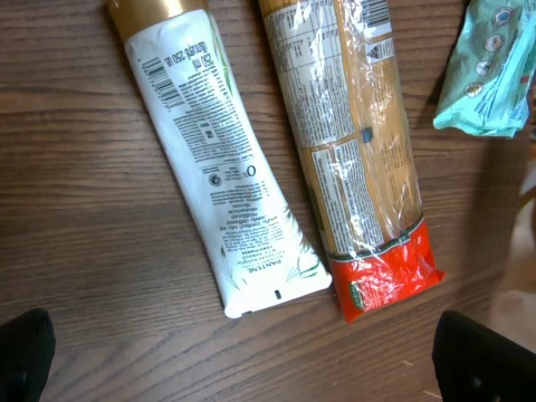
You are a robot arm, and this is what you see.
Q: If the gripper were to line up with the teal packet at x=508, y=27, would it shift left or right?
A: right
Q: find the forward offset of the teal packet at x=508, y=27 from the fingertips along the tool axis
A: 21.9 cm
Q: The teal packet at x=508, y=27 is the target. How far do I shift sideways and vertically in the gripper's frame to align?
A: 19.6 cm right, 7.2 cm up
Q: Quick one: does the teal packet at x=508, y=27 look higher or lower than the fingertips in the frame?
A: higher
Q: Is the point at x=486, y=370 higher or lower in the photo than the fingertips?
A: lower
